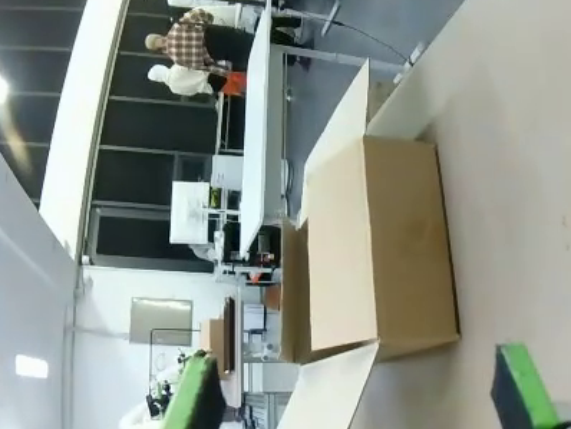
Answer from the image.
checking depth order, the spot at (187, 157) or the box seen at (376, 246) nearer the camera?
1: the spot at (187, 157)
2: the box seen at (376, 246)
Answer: 2: the box seen at (376, 246)
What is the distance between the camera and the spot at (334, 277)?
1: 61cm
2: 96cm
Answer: 1: 61cm
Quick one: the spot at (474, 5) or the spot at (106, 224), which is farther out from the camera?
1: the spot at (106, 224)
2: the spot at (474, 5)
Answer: 1: the spot at (106, 224)
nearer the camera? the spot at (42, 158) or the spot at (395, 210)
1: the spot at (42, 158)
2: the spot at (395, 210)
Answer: 2: the spot at (395, 210)
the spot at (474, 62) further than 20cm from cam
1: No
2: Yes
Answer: 2: Yes
